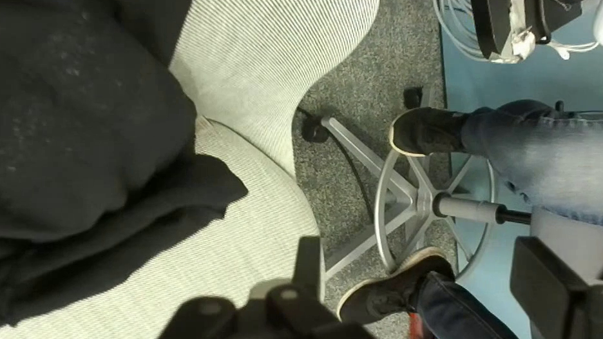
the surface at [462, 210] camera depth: 1171 millimeters
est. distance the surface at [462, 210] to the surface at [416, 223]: 150 millimeters
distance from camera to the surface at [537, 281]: 139 millimeters
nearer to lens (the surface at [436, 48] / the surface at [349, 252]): the surface at [349, 252]
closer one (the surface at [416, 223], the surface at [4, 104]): the surface at [4, 104]
